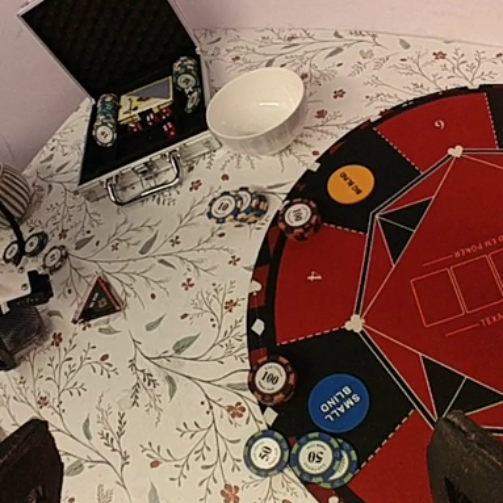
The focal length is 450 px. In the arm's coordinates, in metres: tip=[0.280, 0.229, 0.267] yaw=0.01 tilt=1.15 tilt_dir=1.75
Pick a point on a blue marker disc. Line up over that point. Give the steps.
Blue marker disc: at (339, 398)
Spot straight below the gripper: (373, 489)
Error right in the image ≈ -0.018 m
Error up in the image ≈ 0.076 m
Image right, in the arm's axes = (cos(yaw), sin(yaw)) = (cos(0.01), sin(0.01)) = (1.000, 0.010)
Image up, in the arm's axes = (-sin(yaw), cos(yaw)) = (-0.010, 1.000)
Move = error right × image right + error up × image up = -0.018 × (1.000, 0.010) + 0.076 × (-0.010, 1.000) = (-0.019, 0.076) m
New position = tip + move = (0.280, 0.229) + (-0.019, 0.076) = (0.261, 0.305) m
Length of the move = √((-0.019)² + 0.076²) = 0.078 m
Already lined up (within 0.02 m)? 0.078 ≥ 0.02, so no
